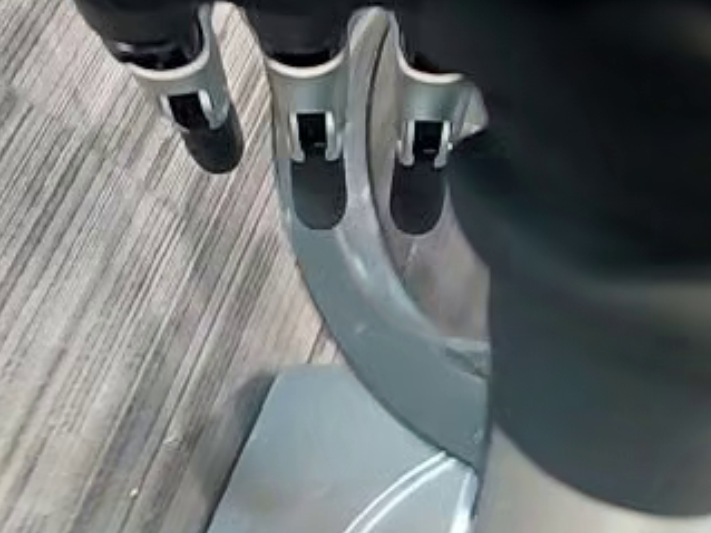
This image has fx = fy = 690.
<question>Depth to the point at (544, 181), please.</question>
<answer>6.9 cm</answer>
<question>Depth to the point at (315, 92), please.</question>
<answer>14.1 cm</answer>
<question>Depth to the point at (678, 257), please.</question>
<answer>6.6 cm</answer>
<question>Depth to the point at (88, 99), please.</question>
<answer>63.8 cm</answer>
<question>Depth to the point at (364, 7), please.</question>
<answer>7.5 cm</answer>
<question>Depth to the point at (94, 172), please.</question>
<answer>63.5 cm</answer>
